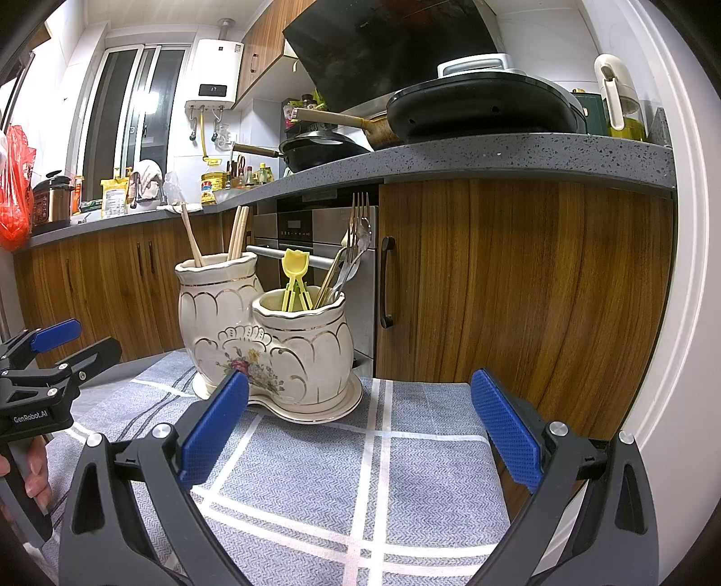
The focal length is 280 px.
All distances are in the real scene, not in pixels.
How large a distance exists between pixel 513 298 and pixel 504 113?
22.0 centimetres

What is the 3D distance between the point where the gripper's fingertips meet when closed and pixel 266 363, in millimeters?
112

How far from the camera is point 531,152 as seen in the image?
0.220m

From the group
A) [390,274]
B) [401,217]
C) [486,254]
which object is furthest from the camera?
[390,274]

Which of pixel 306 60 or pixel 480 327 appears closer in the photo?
pixel 480 327

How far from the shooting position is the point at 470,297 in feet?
1.145

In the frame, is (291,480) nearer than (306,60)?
Yes

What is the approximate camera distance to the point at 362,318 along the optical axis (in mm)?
530

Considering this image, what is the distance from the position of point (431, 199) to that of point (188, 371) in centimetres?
40.6

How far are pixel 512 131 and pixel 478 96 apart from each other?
0.186 ft

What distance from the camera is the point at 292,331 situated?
8.05 inches

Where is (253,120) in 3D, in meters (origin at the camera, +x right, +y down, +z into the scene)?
(-0.658, -1.117, 1.424)

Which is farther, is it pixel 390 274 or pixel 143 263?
pixel 143 263

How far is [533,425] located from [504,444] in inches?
0.55

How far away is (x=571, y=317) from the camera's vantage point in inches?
9.62

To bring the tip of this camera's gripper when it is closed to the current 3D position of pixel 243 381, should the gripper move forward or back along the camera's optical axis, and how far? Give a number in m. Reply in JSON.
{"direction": "back", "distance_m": 0.022}

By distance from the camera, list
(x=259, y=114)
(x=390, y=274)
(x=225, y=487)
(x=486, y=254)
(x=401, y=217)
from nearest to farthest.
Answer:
(x=225, y=487)
(x=486, y=254)
(x=401, y=217)
(x=390, y=274)
(x=259, y=114)

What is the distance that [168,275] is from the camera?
3.544 ft

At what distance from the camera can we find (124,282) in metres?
0.930

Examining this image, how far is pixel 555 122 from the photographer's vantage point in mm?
216

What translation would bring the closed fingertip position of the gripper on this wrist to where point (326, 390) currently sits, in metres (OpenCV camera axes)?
(-0.026, 0.043, 0.094)

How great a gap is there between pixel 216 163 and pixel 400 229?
1576 mm

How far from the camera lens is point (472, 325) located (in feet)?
1.161

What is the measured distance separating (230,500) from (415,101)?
1.472 ft

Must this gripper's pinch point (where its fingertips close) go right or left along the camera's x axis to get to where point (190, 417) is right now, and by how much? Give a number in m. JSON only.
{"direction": "left", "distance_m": 0.056}

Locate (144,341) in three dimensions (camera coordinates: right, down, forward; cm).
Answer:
(-103.1, 21.9, 104.6)

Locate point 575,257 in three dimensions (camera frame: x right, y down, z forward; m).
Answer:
(0.237, -0.042, 0.231)
